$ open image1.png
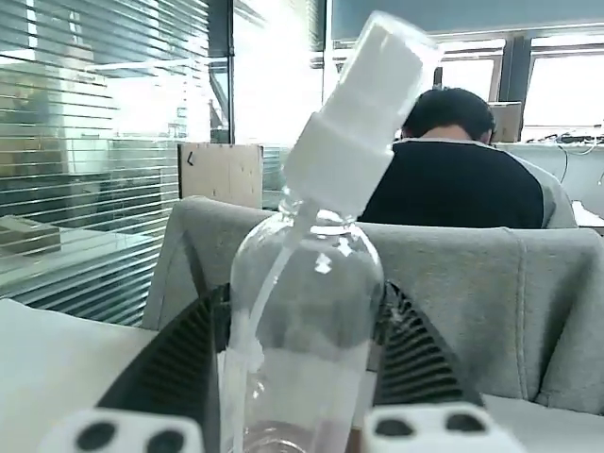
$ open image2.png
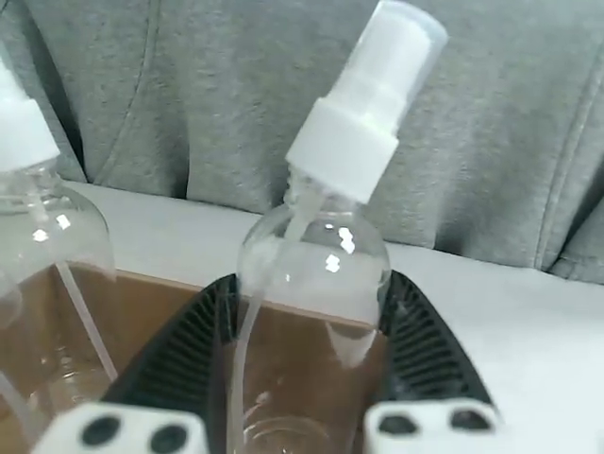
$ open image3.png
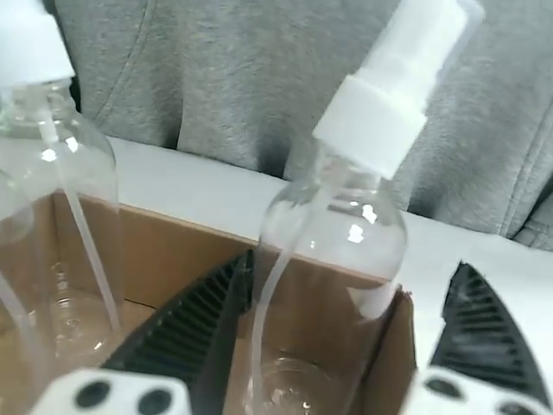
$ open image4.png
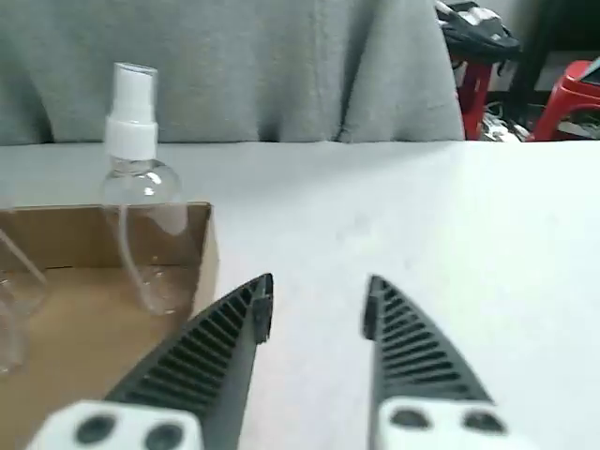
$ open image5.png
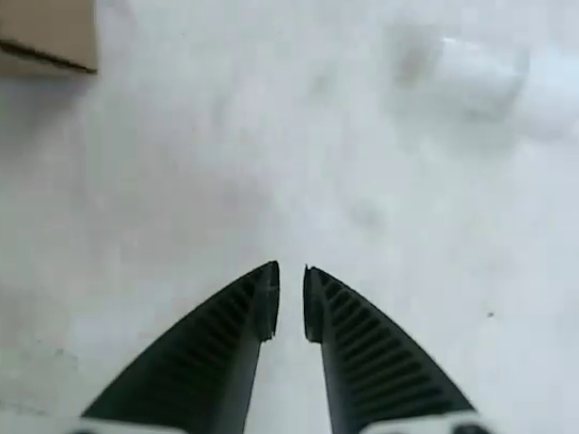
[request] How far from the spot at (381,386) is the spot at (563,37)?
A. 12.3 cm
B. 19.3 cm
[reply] A. 12.3 cm
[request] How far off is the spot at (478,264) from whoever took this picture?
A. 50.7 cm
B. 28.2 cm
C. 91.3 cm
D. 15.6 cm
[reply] D. 15.6 cm
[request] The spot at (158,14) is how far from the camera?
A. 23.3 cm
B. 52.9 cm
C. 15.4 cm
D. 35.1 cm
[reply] C. 15.4 cm
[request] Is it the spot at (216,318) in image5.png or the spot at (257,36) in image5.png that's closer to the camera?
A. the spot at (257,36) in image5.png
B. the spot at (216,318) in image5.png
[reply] B. the spot at (216,318) in image5.png
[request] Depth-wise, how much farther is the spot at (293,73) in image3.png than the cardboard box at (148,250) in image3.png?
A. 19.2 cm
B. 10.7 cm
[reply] B. 10.7 cm
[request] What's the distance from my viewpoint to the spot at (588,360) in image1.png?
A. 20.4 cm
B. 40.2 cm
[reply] B. 40.2 cm
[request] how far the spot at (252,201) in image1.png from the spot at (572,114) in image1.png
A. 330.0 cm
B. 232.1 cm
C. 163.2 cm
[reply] C. 163.2 cm
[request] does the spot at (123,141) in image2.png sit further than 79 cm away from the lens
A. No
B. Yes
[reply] A. No
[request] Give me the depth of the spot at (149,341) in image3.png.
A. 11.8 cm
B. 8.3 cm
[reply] B. 8.3 cm
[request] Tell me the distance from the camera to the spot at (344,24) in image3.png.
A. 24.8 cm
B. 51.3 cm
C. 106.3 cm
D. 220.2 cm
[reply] A. 24.8 cm
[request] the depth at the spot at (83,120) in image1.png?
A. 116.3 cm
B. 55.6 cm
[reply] A. 116.3 cm
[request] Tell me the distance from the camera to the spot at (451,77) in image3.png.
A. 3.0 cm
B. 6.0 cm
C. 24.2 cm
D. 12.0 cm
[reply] C. 24.2 cm
